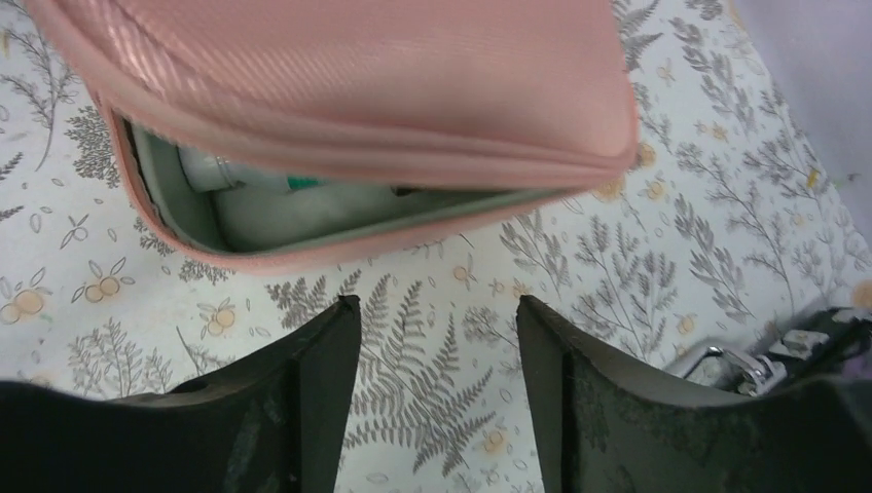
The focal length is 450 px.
How far do I need to slide sideways to line up with the pink hinged lid? I need it in meters.
Left by 0.025 m.
Lateral offset, tool tip to the white bottle? I need it in meters.
Left by 0.111 m.
How far does the arm still need to advance before the fingertips are even with the white bottle? I need it in meters.
~0.087 m.
